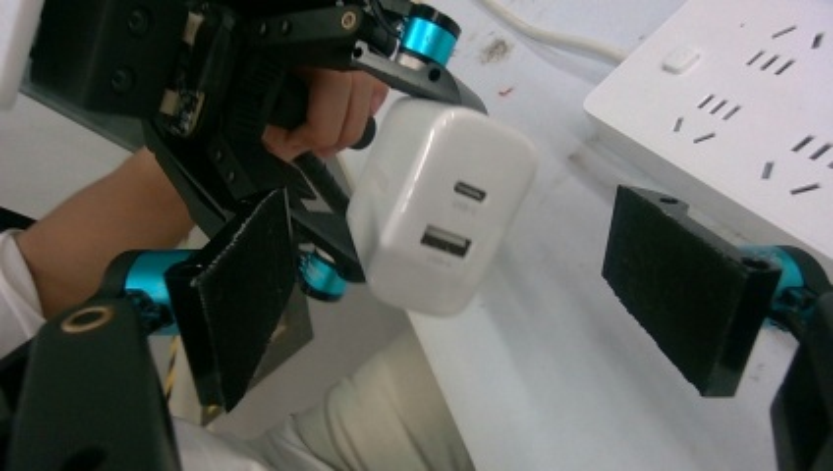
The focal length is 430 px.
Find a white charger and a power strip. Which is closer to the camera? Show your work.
White charger: at (443, 183), depth ~ 9.4 cm
Power strip: at (710, 108), depth ~ 18.5 cm
Comparison: 9.4 < 18.5
Closer to the camera: white charger
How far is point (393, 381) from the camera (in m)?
0.41
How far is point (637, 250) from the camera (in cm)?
9.7
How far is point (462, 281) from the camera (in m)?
0.10
